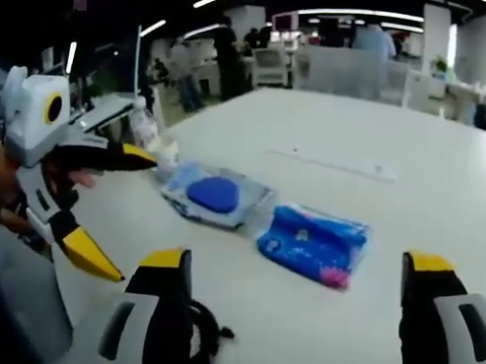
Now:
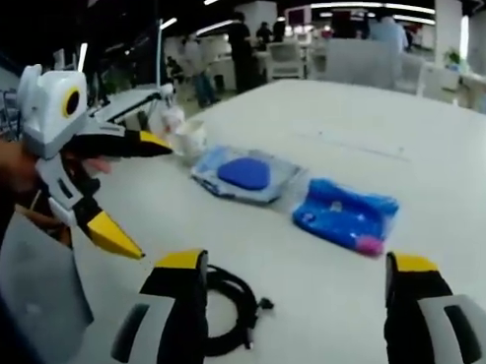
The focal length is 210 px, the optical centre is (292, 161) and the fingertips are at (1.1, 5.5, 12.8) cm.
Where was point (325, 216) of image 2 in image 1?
[291, 245]
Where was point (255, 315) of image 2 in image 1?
[217, 343]
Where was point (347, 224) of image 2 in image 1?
[312, 254]
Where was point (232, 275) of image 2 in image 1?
[196, 302]
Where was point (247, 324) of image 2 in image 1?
[209, 350]
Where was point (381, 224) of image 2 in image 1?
[349, 256]
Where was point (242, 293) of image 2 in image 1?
[205, 320]
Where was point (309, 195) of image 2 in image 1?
[274, 222]
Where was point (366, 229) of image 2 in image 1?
[332, 260]
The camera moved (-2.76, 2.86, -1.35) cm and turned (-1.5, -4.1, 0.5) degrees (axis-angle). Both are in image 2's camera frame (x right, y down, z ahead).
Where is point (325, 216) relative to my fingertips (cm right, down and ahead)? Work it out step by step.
In image 1: (291, 245)
Lens distortion: too large to triangulate
Depth by eye ≈ 27.4 cm
Right of the camera ≈ 4.5 cm
Down from the camera ≈ 7.5 cm
From the fingertips = (right, down, depth) − fingertips = (4.5, 7.5, 27.4) − (1.1, 5.5, 12.8) = (3.4, 2.0, 14.6) cm
If I closed now, would that point be between the fingertips? no
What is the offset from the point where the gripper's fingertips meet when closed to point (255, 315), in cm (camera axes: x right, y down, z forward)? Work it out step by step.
In image 1: (217, 343)
Lens distortion: too large to triangulate
Depth by eye ≈ 16.5 cm
Right of the camera ≈ -3.7 cm
Down from the camera ≈ 15.3 cm
From the fingertips = (right, down, depth) − fingertips = (-3.7, 15.3, 16.5) − (1.1, 5.5, 12.8) = (-4.8, 9.8, 3.7) cm
If I closed now, would that point be between the fingertips? no
